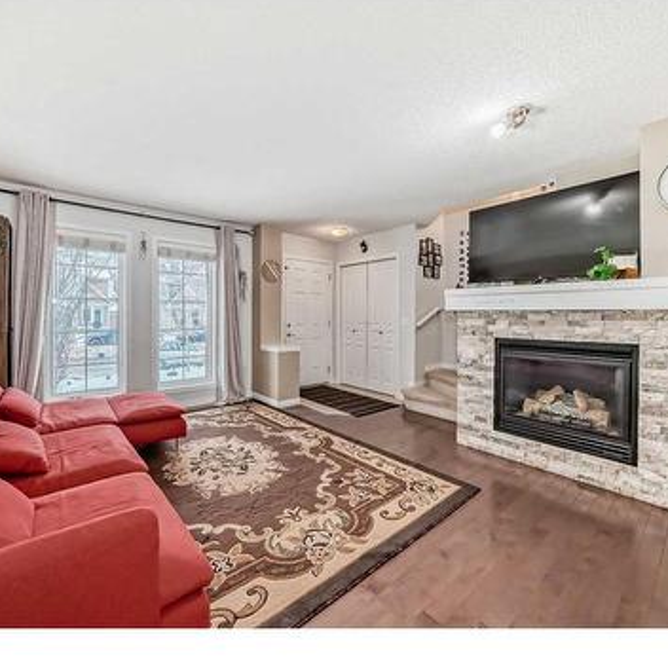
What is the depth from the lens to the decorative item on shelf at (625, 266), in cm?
237.7
